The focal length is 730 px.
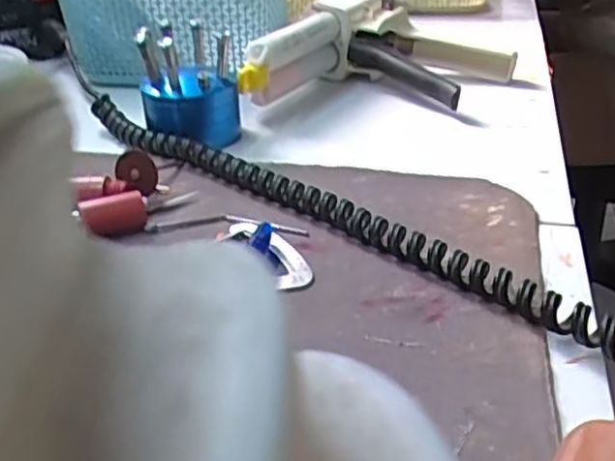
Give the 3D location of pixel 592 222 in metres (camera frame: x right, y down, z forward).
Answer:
(0.512, -0.015, 1.289)

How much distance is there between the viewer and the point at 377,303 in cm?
29.5

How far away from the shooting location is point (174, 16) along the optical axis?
517mm

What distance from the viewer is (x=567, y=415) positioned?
24.1 centimetres

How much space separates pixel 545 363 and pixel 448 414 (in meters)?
0.05

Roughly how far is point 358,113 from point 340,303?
0.28 m

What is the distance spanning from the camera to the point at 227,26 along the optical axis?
514 millimetres

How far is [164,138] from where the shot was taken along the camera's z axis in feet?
1.40

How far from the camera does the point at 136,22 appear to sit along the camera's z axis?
0.52m

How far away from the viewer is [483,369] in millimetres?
258

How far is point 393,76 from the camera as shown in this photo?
517 mm

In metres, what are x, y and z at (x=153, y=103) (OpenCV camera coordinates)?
(-0.092, -0.077, 0.442)

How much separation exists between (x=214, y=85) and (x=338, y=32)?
0.457 feet

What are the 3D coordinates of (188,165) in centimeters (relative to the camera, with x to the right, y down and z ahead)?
(-6.7, -3.7, 41.6)

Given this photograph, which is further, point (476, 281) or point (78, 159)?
point (78, 159)

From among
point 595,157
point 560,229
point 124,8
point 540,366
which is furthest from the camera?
point 595,157

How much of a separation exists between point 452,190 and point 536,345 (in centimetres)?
13.2

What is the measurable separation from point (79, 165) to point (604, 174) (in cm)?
98.3

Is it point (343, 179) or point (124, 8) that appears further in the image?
point (124, 8)

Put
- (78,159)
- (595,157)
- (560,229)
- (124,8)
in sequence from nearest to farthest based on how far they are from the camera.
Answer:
(560,229)
(78,159)
(124,8)
(595,157)

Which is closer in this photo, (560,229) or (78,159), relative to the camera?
(560,229)

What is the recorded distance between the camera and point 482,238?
34.0 cm

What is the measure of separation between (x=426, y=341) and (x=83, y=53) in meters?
0.39
